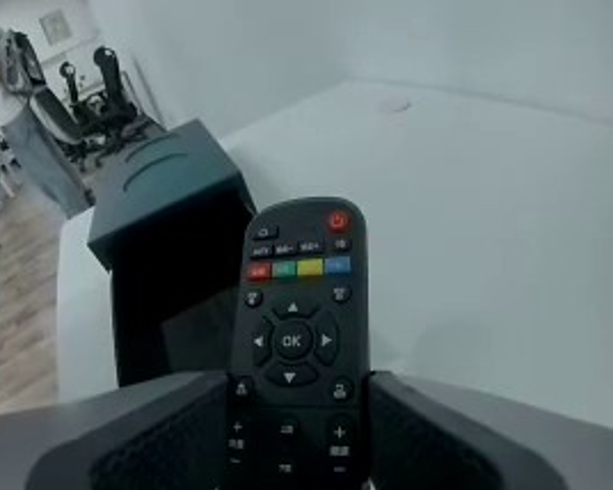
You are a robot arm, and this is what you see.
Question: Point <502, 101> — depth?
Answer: 42.5cm

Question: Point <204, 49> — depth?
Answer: 127.5cm

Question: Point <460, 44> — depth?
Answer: 42.9cm

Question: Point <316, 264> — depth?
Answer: 11.6cm

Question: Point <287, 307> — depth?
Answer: 11.3cm

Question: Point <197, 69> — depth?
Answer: 147.5cm

